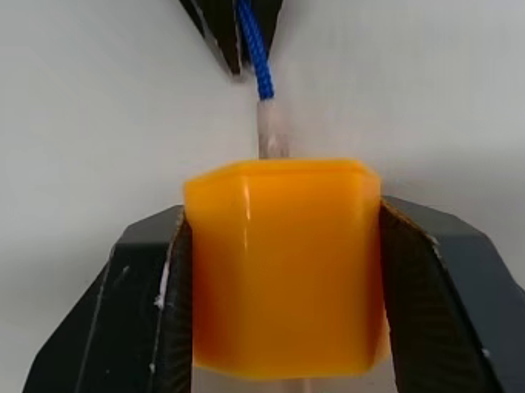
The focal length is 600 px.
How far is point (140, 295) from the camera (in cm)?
7.0
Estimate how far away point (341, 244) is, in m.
0.09
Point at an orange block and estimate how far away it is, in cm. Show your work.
Position in the image: (285, 236)
Opposite edges: (280, 161), (291, 376)
Size in pixels = √((291 − 280)² + (376 − 161)²) = 215 px
Real size ≈ 3.1 cm
Distance = focal length × real size ÷ size in pixels = 600 × 3.1 ÷ 215 = 8.7 cm
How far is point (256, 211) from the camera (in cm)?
8.6
